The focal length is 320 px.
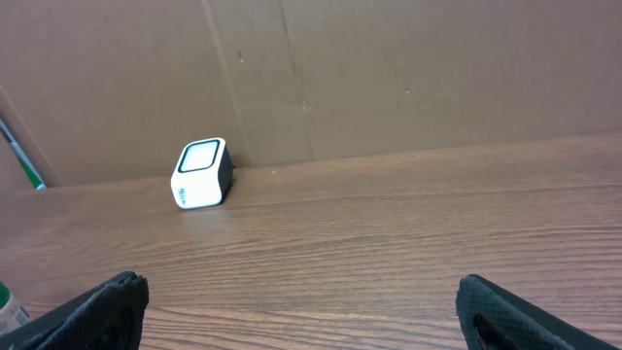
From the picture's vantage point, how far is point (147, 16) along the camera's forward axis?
600 millimetres

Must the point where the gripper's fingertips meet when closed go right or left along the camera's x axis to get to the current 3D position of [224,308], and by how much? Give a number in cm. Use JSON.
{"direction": "left", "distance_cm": 9.2}

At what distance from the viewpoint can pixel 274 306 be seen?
0.332 metres

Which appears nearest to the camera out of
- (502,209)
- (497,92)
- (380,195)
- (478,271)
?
(478,271)

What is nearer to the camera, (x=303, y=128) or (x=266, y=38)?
(x=266, y=38)

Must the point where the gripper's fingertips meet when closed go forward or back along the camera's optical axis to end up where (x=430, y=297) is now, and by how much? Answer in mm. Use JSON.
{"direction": "forward", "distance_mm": 210}

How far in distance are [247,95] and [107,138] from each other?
1.317ft

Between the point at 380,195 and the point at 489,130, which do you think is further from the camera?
the point at 489,130

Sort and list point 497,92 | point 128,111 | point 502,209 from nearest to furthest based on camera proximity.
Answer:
point 502,209 → point 497,92 → point 128,111

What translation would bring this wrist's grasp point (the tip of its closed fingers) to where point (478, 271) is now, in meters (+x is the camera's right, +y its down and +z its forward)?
(0.174, 0.065, 0.225)

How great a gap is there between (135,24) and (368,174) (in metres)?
0.537

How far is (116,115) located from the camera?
0.729 m

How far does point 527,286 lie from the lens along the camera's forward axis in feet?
0.962

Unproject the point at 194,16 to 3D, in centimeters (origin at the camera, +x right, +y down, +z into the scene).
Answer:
(-21.0, -29.3, 58.1)

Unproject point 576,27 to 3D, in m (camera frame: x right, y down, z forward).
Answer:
(0.403, -0.219, 0.469)

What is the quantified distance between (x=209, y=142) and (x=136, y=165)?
0.961 ft

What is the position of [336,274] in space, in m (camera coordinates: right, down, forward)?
(0.032, 0.114, 0.356)

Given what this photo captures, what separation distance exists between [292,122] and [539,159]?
1.416 ft

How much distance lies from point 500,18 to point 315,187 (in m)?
0.395

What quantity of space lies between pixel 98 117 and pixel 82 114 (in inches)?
1.82

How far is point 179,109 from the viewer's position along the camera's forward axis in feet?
2.239

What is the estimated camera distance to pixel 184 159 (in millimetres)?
593

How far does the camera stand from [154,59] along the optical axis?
641 millimetres

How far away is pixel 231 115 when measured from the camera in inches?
26.04

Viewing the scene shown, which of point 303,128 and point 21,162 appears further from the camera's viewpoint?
point 21,162

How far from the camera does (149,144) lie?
74.6 cm

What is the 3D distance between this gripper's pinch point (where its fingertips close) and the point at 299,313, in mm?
247
